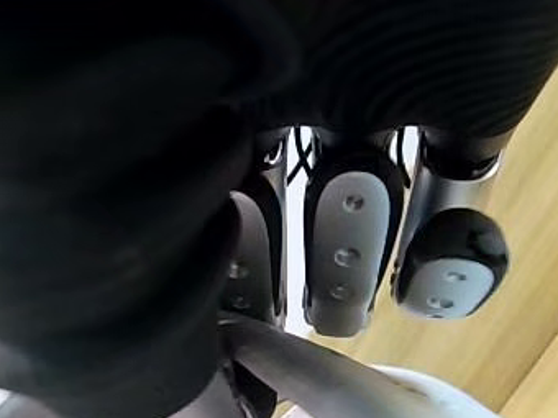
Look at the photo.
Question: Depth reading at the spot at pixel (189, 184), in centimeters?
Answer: 5.7 cm

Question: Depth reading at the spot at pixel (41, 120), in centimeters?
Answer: 4.4 cm

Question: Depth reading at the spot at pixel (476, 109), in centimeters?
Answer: 7.7 cm

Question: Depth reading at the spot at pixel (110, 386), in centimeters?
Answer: 6.2 cm

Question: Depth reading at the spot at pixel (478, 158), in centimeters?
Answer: 9.4 cm

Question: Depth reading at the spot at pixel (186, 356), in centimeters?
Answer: 6.8 cm

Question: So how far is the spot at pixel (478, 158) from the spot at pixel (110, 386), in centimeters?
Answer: 7.5 cm

